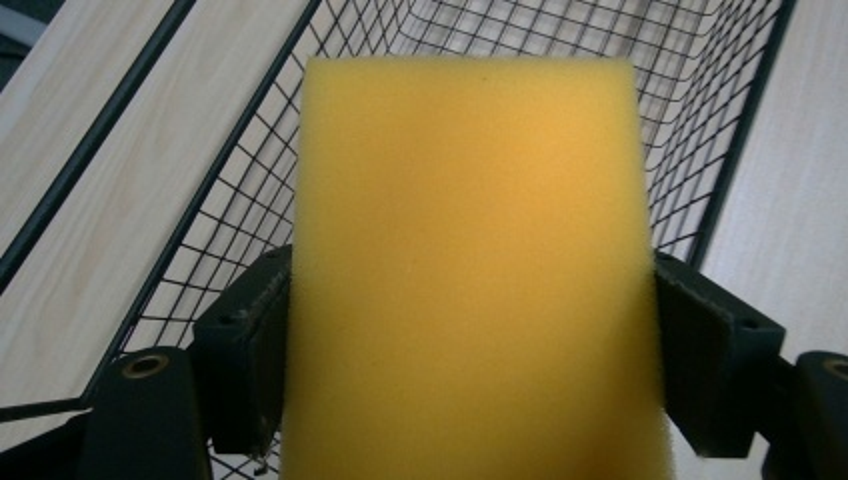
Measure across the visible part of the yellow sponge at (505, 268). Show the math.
Actual span ≈ 6.6 cm
Endpoints: (293, 268), (651, 268)
Span in the image = 651 - 293 = 358 px
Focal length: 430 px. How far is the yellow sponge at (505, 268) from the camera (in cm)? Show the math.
Depth = focal length · actual span / span in the image = 430 · 6.6 / 358 = 7.9 cm
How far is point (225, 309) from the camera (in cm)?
6.9
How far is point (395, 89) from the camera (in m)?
0.082
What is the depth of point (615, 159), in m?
0.082
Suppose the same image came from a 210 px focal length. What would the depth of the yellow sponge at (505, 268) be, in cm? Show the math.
Depth = focal length · actual span / span in the image = 210 · 6.6 / 358 = 3.9 cm
